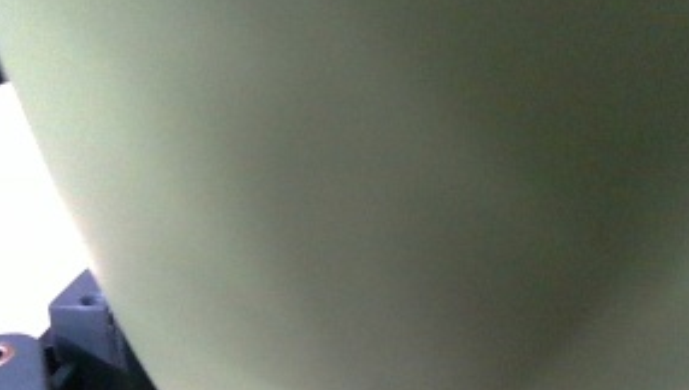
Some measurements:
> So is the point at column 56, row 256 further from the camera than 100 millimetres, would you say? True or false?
true
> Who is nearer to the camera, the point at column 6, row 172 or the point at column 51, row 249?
the point at column 51, row 249
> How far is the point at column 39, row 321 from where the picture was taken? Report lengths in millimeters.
around 237 millimetres
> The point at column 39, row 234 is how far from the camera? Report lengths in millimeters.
around 278 millimetres
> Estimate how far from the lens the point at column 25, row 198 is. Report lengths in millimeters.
around 301 millimetres
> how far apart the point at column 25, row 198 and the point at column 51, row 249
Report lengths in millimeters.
around 52 millimetres
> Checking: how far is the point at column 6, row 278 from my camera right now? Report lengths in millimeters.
around 257 millimetres
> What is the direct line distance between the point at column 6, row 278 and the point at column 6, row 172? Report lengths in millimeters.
around 94 millimetres
